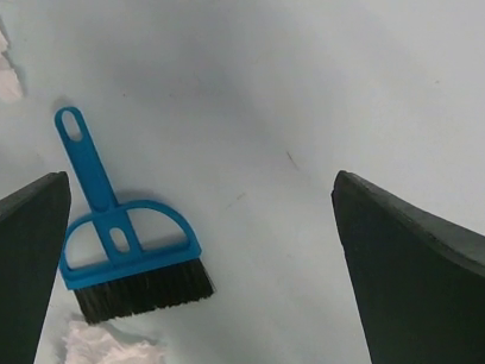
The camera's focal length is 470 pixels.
The axial distance from the jaws to the brush is 4 cm.
Depth-wise, along the approach, the thin blue tool handle at (81, 150) lies in front of the fingers by 11 cm.
For alignment with the brush, the direction of travel is left.
In the photo, the thin blue tool handle at (81, 150) is found to the left of the gripper.
